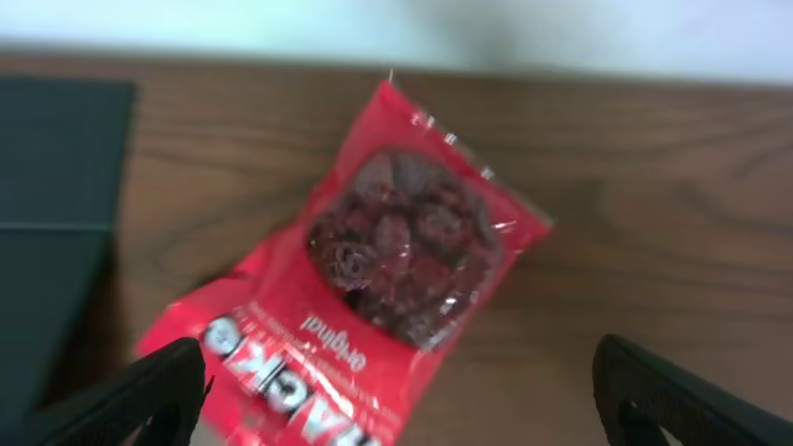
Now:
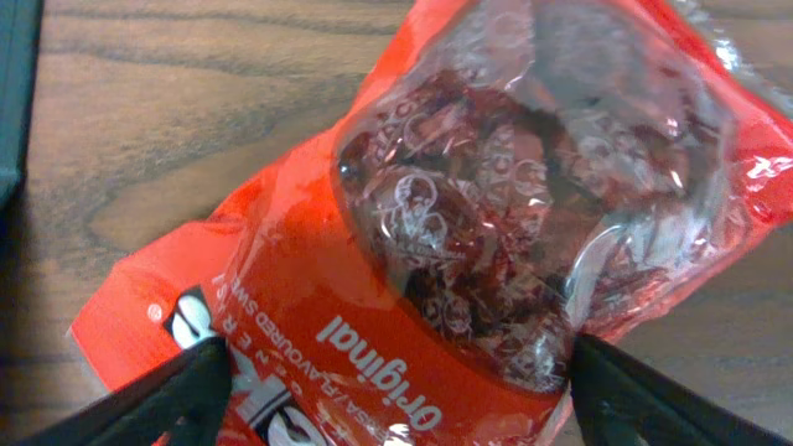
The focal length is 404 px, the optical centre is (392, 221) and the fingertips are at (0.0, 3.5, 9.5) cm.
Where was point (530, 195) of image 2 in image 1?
[403, 248]
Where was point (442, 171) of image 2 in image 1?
[357, 242]
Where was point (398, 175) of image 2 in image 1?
[336, 245]
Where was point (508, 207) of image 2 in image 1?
[392, 256]
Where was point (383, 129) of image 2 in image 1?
[327, 222]
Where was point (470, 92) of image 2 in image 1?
[370, 201]
